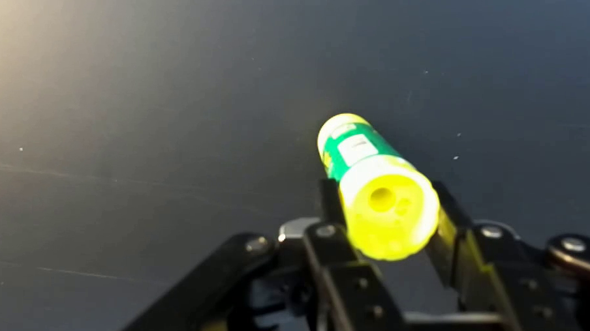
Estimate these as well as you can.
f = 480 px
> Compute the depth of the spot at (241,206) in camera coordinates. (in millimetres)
274 mm
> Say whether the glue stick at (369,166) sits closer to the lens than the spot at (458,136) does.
Yes
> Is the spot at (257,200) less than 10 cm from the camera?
No
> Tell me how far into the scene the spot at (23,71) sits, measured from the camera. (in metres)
0.25 m
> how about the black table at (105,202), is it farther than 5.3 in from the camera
Yes
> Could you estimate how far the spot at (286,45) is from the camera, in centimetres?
25 cm
